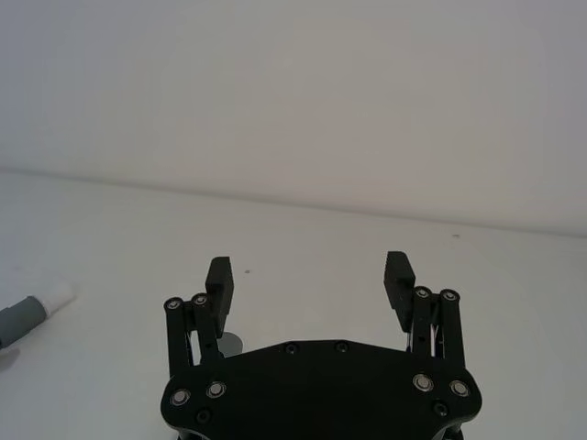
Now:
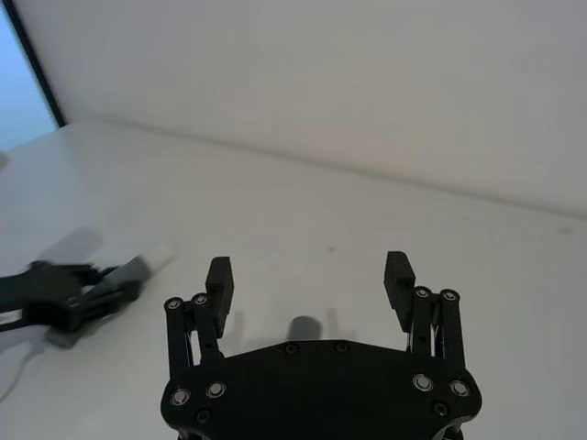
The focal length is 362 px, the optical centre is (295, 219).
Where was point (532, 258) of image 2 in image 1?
[460, 249]
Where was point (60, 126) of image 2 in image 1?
out of view
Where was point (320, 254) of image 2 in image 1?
[263, 259]
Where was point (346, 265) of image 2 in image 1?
[289, 268]
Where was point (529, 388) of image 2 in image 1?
[469, 362]
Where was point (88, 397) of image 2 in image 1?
out of view
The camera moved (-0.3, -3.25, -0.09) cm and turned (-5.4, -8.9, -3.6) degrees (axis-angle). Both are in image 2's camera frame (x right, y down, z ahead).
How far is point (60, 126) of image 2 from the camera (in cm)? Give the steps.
Same point in image 1: out of view, so can't triangulate
Depth ≈ 76.8 cm
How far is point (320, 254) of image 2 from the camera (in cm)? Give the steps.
Same point in image 1: (263, 259)
Lens distortion: small
With the camera's turn undone = (263, 259) rotated by (5.4, 8.9, 3.6) degrees = (318, 224)
Shift in y = 224 - 254 = -30 px
Pixels from centre = 224 - 219 = 5 px
Depth = (focal length × move down - pixels from centre × move ahead) / shift = (362 × (-3.25) - 5 × (-0.09)) / (-30) = (-1176.5 - (-0.45)) / (-30) = -1176.05 / (-30) = 39.2 cm
